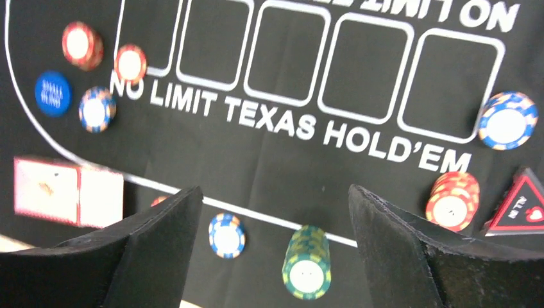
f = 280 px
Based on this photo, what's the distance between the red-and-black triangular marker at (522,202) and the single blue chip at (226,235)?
11.3 inches

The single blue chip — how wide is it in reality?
1.6 inches

